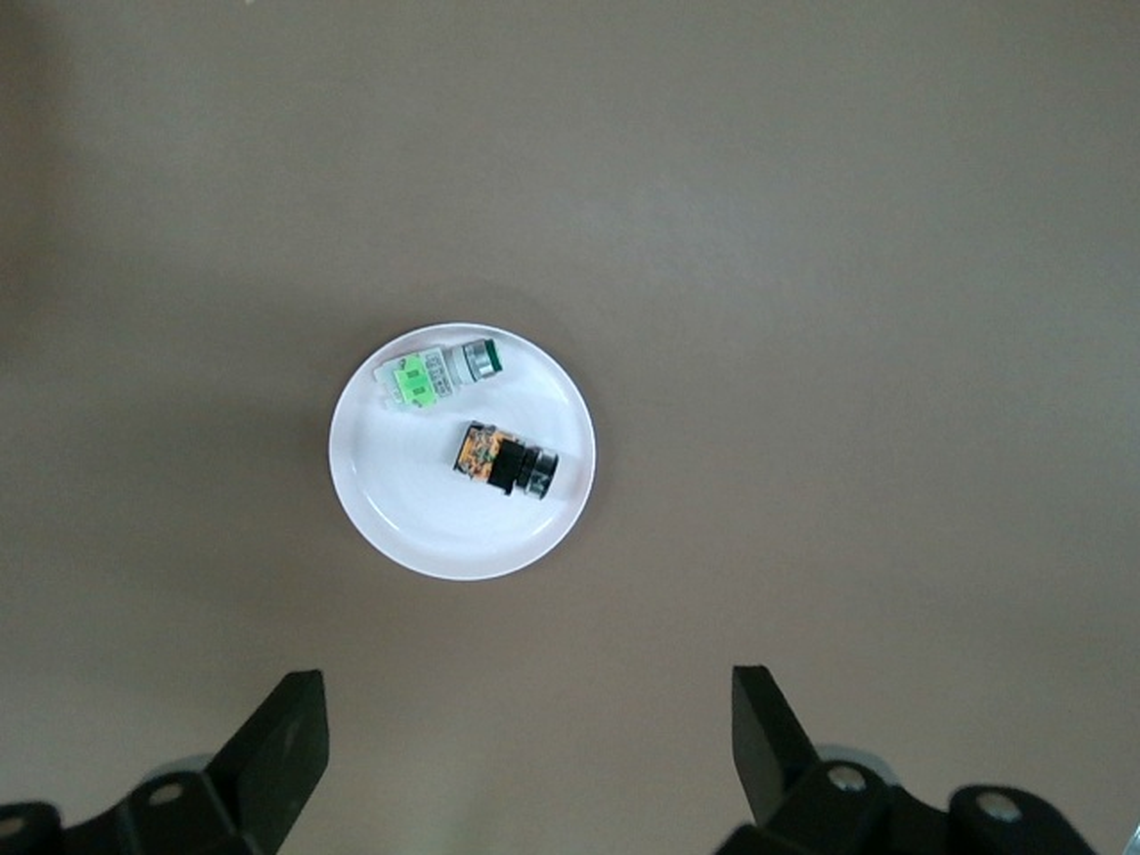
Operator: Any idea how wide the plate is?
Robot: Approximately 185 mm.
